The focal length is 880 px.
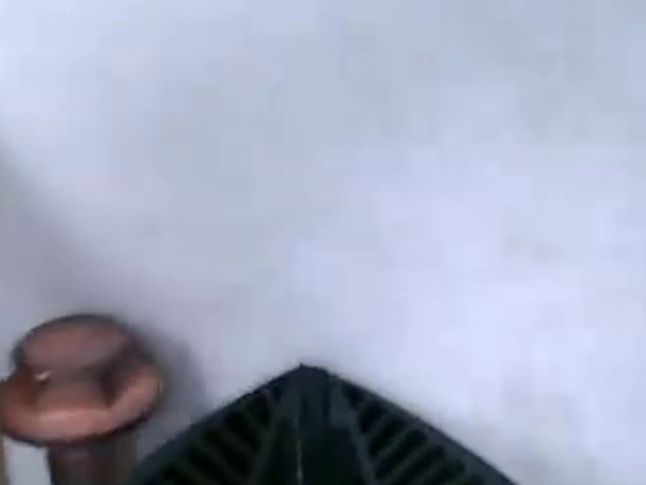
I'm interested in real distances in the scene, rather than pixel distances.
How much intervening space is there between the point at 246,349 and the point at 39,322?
0.105 ft

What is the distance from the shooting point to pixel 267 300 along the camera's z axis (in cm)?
12.7

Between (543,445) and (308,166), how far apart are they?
5.3cm

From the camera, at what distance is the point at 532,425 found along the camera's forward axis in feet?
0.409

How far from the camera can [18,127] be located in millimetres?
126

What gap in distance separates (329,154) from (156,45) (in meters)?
0.027

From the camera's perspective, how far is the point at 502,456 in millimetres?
127

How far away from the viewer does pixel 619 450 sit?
4.85 inches

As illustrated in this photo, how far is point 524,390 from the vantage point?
123mm

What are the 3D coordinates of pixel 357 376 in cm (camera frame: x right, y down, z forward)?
(0.5, 2.0, 12.8)

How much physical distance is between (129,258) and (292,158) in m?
0.029

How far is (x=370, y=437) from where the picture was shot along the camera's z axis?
4.43 inches

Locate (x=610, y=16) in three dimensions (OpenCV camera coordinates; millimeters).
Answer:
(35, -27, 106)

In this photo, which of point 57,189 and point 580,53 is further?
point 57,189

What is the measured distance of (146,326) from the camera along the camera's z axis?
0.132 meters

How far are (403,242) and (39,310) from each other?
0.056 metres

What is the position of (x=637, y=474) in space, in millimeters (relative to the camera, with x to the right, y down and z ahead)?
(45, 33, 124)

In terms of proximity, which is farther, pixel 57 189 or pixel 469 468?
pixel 57 189

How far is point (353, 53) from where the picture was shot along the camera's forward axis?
4.47 inches
